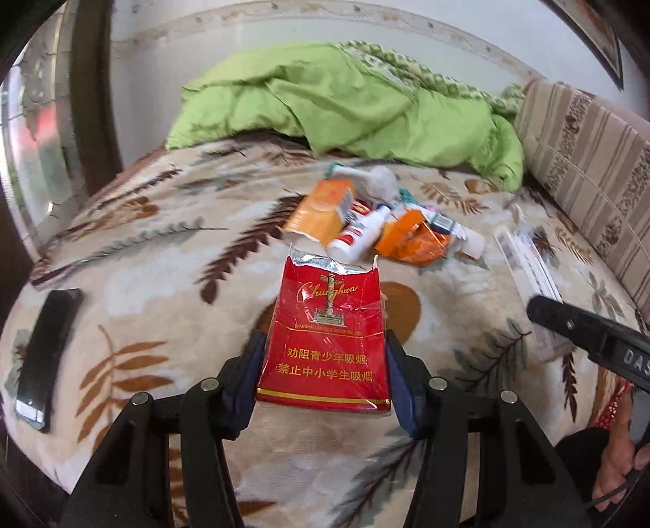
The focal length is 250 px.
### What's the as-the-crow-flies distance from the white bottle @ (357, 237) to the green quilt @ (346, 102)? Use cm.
44.4 cm

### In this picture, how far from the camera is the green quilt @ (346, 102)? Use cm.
49.5 cm

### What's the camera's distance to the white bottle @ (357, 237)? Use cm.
24.5 cm

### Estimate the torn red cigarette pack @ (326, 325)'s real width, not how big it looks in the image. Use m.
0.051 m

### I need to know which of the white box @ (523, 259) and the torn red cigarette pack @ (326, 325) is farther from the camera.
the white box

